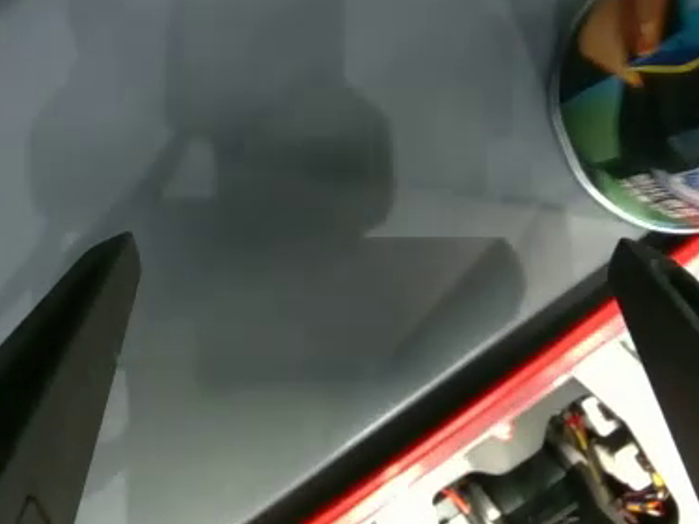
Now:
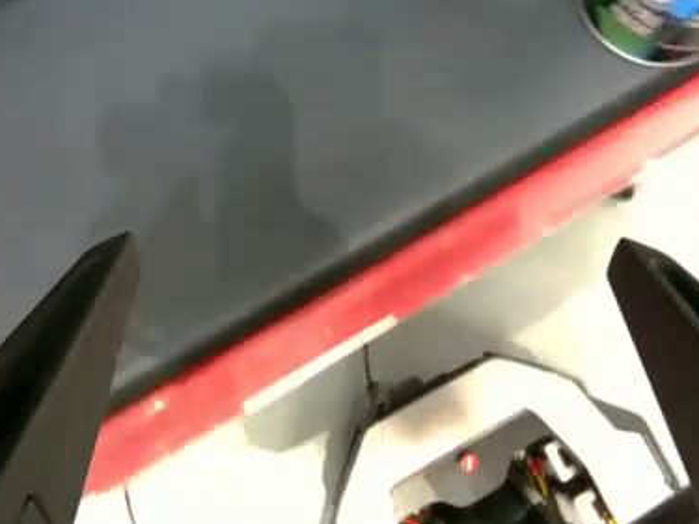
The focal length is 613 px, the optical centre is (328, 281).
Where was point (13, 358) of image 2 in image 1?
on the gripper
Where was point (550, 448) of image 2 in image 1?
[589, 403]
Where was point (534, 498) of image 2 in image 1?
[573, 457]
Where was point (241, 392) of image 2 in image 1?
out of view
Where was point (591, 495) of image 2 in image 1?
[633, 449]
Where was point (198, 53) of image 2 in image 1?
[61, 204]
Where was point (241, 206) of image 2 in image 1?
[148, 425]
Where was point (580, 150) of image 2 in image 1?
hidden
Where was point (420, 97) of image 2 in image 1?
[391, 233]
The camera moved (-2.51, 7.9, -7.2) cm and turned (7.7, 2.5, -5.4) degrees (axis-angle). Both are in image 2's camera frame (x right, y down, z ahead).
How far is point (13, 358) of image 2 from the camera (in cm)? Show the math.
In image 1: it moves with the camera, so can't triangulate
Depth ~ 9.1 cm
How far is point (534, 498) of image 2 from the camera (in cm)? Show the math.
In image 1: (573, 457)
Lens distortion: small
Corrected for the turn = (573, 457) rotated by (-7.7, -2.5, 5.4) degrees = (532, 569)
Parallax in y = 569 - 498 = 71 px
Pixels from centre = 569 - 281 = 288 px
Depth = (focal length * move down - pixels from centre * move ahead) / parallax = (613 * 7.9 - 288 * (-7.2)) / 71 = (4842.7 - (-2073.6)) / 71 = 6916.3 / 71 = 97.4 cm
